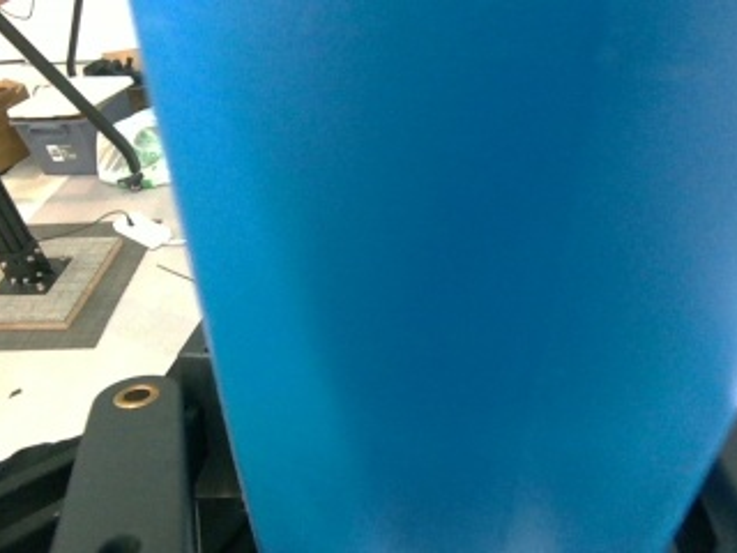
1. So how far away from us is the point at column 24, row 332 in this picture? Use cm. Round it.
It's about 133 cm away.
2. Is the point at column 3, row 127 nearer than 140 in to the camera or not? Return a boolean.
True
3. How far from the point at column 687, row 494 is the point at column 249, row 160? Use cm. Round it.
I'd say 7 cm.
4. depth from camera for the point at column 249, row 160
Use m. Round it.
The point at column 249, row 160 sits about 0.04 m away.
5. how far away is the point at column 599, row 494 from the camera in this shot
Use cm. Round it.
Somewhere near 6 cm.
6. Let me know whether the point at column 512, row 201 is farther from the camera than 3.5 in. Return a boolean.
False
